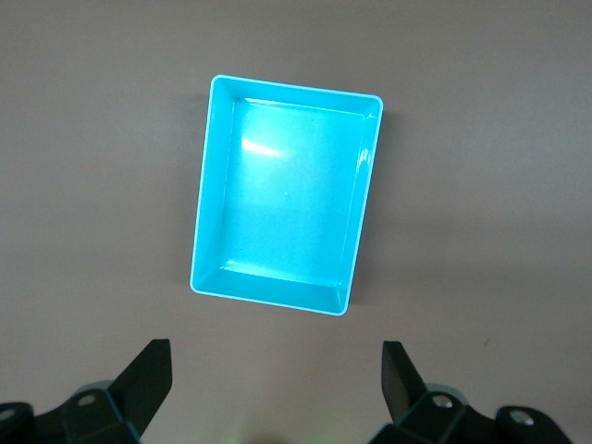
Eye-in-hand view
<question>How far from the blue container near (283, 213) is the surface at (91, 90)? Reply in plain English.</question>
<answer>Taking depth into account, the surface at (91, 90) and the blue container near (283, 213) are 38.8 centimetres apart.</answer>
<question>Find the depth of the surface at (355, 340). Reply in plain English.</question>
<answer>From where the picture was taken, the surface at (355, 340) is about 64.9 centimetres away.</answer>
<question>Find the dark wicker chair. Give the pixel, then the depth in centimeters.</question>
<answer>This image doesn't seem to have a dark wicker chair in it.</answer>
<question>How far is the surface at (141, 299) from where the picture was taken? Reply in plain English.</question>
<answer>The surface at (141, 299) sits 65.6 centimetres from the camera.</answer>
